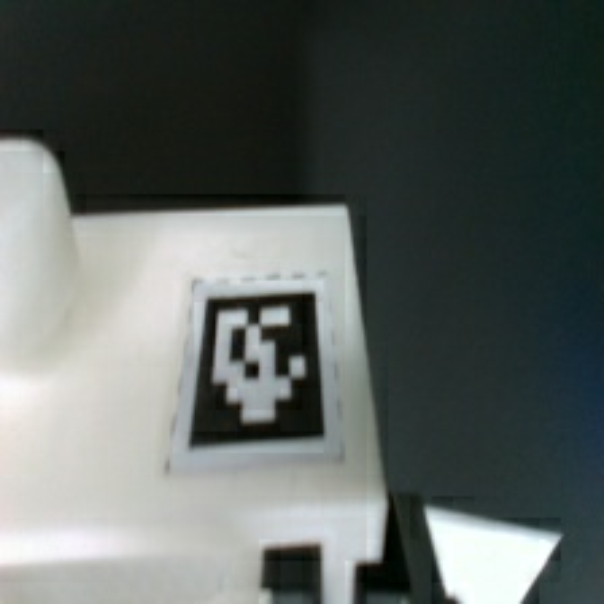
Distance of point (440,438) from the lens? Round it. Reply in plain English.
The scene depth at point (440,438) is 17 centimeters.
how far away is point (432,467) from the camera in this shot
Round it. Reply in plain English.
From the lens, point (432,467) is about 18 centimeters away.
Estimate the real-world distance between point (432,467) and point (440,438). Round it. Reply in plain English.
The straight-line distance between point (432,467) and point (440,438) is 1 centimeter.
